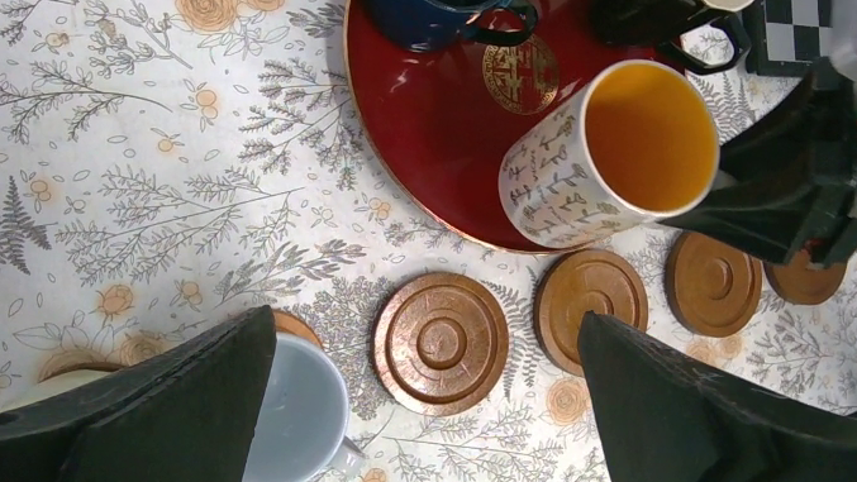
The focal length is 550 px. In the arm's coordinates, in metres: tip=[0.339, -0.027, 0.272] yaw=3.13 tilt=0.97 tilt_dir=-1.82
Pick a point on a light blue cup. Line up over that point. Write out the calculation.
Light blue cup: pixel (300, 443)
Where the gripper would land: (314, 304)
Error right in the picture: about -0.017 m
Error up in the picture: about -0.074 m
Picture right, in the arm's axes = (cos(yaw), sin(yaw)) = (cos(3.13), sin(3.13)) = (-1.000, 0.012)
Picture up, in the arm's axes = (-sin(yaw), cos(yaw)) = (-0.012, -1.000)
Move = error right * picture right + error up * picture up = -0.017 * (-1.000, 0.012) + (-0.074) * (-0.012, -1.000) = (0.018, 0.074) m
Goal = tip + move = (0.339, -0.027) + (0.018, 0.074) = (0.357, 0.047) m
Distance to move = sqrt(0.018^2 + 0.074^2) = 0.076 m
Lined up already (within 0.02 m)? 0.076 >= 0.02, so no
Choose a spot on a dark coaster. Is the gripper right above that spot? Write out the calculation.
Dark coaster: pixel (442, 323)
Where the gripper would land: (314, 304)
Error right in the picture: about 0.096 m
Error up in the picture: about -0.015 m
Picture right, in the arm's axes = (cos(yaw), sin(yaw)) = (cos(3.13), sin(3.13)) = (-1.000, 0.012)
Picture up, in the arm's axes = (-sin(yaw), cos(yaw)) = (-0.012, -1.000)
Move = error right * picture right + error up * picture up = 0.096 * (-1.000, 0.012) + (-0.015) * (-0.012, -1.000) = (-0.096, 0.016) m
Goal = tip + move = (0.339, -0.027) + (-0.096, 0.016) = (0.243, -0.011) m
Distance to move = sqrt((-0.096)^2 + 0.016^2) = 0.097 m
Lined up (within 0.02 m)? 0.097 >= 0.02, so no
